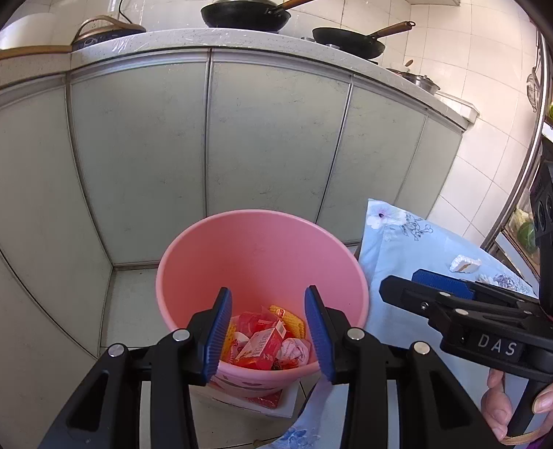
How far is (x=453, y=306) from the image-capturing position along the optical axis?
8.2cm

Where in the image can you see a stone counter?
[234,38]

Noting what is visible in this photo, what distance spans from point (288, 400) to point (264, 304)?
0.19 metres

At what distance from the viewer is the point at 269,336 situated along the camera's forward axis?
11.06 inches

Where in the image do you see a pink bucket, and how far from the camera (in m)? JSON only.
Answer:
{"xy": [260, 258], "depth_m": 0.351}

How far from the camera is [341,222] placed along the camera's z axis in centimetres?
89.5

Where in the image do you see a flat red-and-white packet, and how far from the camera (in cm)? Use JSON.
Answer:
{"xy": [267, 401], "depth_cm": 29.4}

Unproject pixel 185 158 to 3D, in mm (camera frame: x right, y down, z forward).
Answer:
(-241, -179, 552)

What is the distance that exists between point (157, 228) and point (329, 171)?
23.22 inches

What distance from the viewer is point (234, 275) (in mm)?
351

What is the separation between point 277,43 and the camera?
41.9 centimetres

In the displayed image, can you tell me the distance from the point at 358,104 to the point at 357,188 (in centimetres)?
32.0

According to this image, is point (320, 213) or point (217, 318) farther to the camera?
point (320, 213)

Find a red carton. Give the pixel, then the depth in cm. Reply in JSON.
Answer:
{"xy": [262, 344], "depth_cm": 25.9}

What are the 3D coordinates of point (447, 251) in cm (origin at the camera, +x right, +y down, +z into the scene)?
(31.7, 4.4, 32.8)

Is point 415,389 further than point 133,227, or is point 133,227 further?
point 133,227

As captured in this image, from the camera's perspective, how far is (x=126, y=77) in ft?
1.18

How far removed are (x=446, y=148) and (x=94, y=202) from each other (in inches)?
56.32

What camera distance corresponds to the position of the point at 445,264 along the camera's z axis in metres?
0.30

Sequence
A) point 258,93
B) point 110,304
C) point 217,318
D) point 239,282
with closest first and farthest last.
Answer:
1. point 217,318
2. point 239,282
3. point 258,93
4. point 110,304

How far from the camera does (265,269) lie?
360 mm
